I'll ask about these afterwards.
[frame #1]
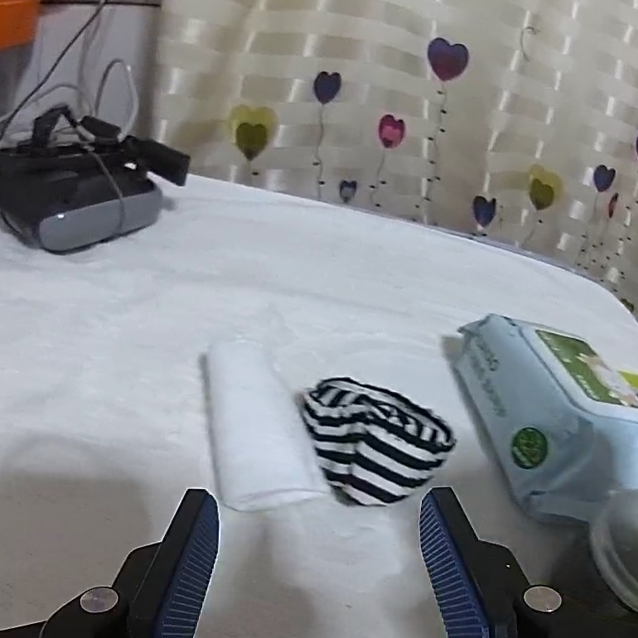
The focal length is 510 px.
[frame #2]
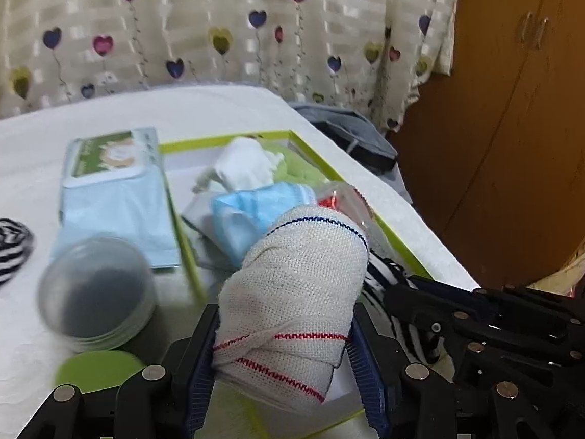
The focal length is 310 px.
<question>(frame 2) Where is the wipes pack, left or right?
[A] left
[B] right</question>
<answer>[A] left</answer>
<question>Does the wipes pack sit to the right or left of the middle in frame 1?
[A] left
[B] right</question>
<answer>[B] right</answer>
